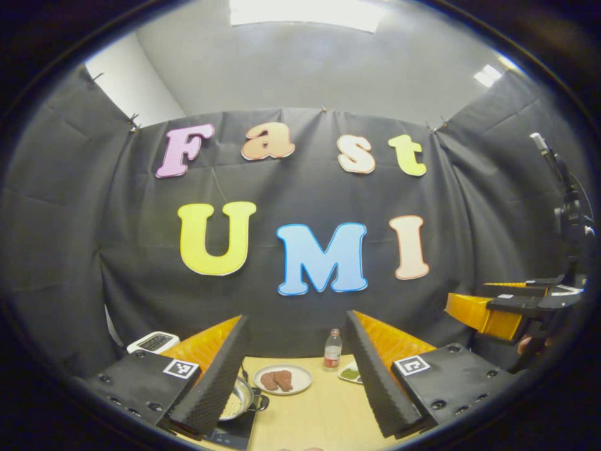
Which of these is closer to the viewer: the surface at x=293, y=108 or the surface at x=215, y=167?
The surface at x=215, y=167
Which of these is closer to the viewer: the surface at x=346, y=368 or the surface at x=241, y=138?
The surface at x=346, y=368
Which of these is closer to the viewer: the surface at x=189, y=129 or the surface at x=136, y=200?
The surface at x=136, y=200
Taking depth into account, what's the distance between the surface at x=293, y=108 and the surface at x=215, y=167?
About 651 millimetres
